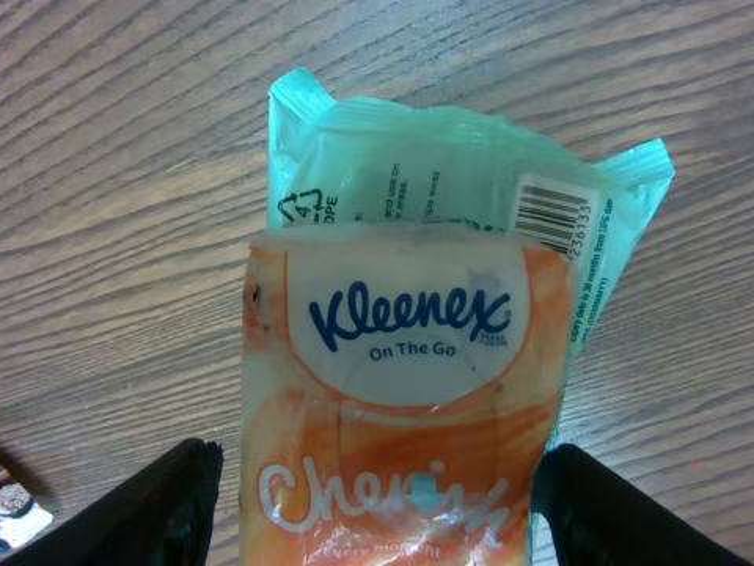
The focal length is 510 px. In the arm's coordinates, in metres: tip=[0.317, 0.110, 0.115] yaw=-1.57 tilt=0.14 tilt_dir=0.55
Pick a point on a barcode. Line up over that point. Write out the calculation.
Barcode: pixel (555, 209)
Going straight down, the gripper lands at: (384, 468)
Offset right in the picture ≈ 0.031 m
Offset up in the picture ≈ 0.045 m
Picture right, in the arm's axes = (cos(yaw), sin(yaw)) = (cos(-1.57), sin(-1.57)) = (0.001, -1.000)
Picture up, in the arm's axes = (-sin(yaw), cos(yaw)) = (1.000, 0.001)
Move = offset right × picture right + offset up × picture up = 0.031 × (0.001, -1.000) + 0.045 × (1.000, 0.001) = (0.045, -0.031) m
New position = tip + move = (0.317, 0.110) + (0.045, -0.031) = (0.362, 0.079) m
Length of the move = √(0.045² + (-0.031)²) = 0.055 m
Lined up before the move (within 0.02 m)? 0.055 ≥ 0.02, so no
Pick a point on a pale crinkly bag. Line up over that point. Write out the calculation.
Pale crinkly bag: pixel (409, 315)
Going straight down, the gripper lands at: (384, 468)
Offset right in the picture ≈ 0.004 m
Offset up in the picture ≈ 0.033 m
Picture right, in the arm's axes = (cos(yaw), sin(yaw)) = (cos(-1.57), sin(-1.57)) = (0.001, -1.000)
Picture up, in the arm's axes = (-sin(yaw), cos(yaw)) = (1.000, 0.001)
Move = offset right × picture right + offset up × picture up = 0.004 × (0.001, -1.000) + 0.033 × (1.000, 0.001) = (0.033, -0.004) m
New position = tip + move = (0.317, 0.110) + (0.033, -0.004) = (0.350, 0.106) m
Length of the move = √(0.033² + (-0.004)²) = 0.033 m
Lined up before the move (within 0.02 m)? 0.033 ≥ 0.02, so no
